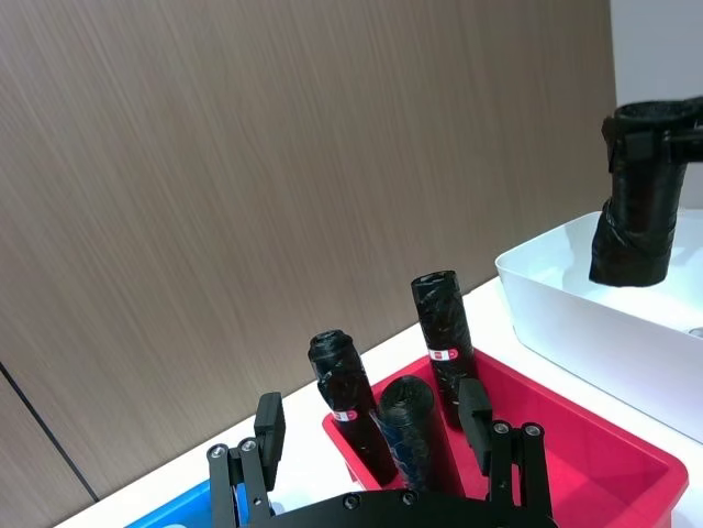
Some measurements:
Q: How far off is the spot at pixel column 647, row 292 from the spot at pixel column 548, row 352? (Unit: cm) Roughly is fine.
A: About 18 centimeters
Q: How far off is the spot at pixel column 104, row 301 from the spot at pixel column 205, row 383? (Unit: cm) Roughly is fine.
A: About 16 centimeters
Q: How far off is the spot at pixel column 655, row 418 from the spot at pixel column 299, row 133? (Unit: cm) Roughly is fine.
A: About 49 centimeters
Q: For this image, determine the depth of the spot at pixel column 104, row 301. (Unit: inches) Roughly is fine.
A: About 19 inches
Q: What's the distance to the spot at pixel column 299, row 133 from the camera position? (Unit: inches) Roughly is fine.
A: About 22 inches
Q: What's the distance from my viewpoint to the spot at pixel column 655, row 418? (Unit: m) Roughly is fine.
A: About 0.40 meters
